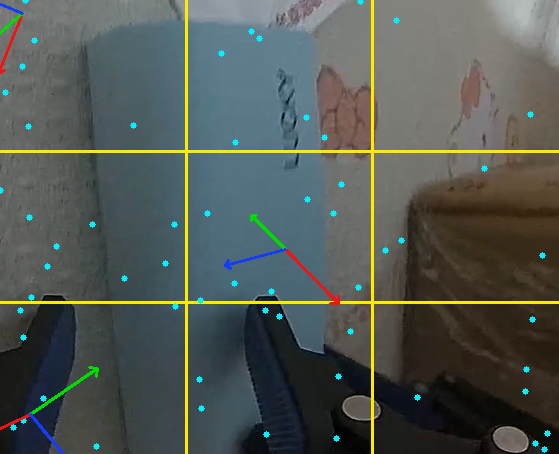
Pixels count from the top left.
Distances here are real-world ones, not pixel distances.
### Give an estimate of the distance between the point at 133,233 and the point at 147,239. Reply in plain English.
Estimated: 5 mm.

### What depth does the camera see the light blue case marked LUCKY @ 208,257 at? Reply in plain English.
That's 117 mm.

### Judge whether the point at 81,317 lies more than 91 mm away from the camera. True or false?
True.

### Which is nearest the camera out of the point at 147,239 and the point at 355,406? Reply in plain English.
Going with the point at 355,406.

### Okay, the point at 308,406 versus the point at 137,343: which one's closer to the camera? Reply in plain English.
Closer: the point at 308,406

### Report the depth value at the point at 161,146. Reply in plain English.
I'd estimate 110 mm.

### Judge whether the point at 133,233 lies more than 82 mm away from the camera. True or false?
True.

